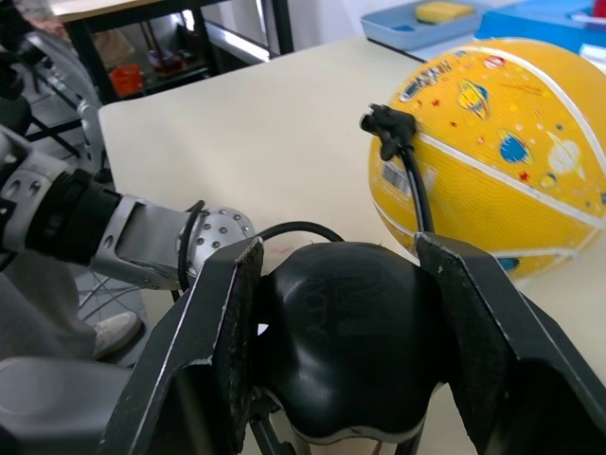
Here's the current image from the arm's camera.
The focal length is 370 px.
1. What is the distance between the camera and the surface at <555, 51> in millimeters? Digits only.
216
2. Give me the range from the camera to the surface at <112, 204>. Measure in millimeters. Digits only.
255
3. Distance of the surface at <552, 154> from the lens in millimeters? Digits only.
197
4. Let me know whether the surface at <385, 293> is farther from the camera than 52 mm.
Yes
